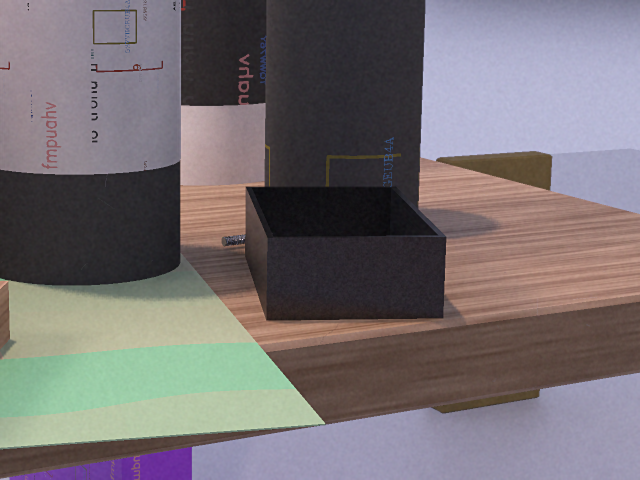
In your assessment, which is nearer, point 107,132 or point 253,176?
point 107,132

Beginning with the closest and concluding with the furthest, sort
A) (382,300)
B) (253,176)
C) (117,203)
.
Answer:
1. (382,300)
2. (117,203)
3. (253,176)

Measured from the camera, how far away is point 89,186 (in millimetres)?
508

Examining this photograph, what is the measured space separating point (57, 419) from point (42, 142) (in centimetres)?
15.6

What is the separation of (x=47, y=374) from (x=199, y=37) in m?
0.329

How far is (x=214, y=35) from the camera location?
0.710m

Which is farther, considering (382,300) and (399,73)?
(399,73)

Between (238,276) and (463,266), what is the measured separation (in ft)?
0.291

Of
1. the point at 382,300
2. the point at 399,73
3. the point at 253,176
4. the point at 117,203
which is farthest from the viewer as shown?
the point at 253,176

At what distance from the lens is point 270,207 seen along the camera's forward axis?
56.3cm

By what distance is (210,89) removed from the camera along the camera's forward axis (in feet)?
2.348

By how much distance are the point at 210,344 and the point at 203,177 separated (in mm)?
288

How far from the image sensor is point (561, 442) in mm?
2795

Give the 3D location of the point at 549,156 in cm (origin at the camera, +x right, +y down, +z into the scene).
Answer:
(46.8, -17.0, 295.2)

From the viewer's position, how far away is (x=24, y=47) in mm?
499

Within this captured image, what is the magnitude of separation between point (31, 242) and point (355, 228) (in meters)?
0.129

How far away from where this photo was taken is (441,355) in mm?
479

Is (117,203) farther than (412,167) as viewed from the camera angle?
No

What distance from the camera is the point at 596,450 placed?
2.756m

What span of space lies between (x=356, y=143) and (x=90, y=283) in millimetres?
138

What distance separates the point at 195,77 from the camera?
0.713 meters

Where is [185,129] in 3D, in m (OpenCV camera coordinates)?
(-0.067, -0.055, 0.719)

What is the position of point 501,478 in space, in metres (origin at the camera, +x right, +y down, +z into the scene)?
(0.327, 0.429, 2.603)
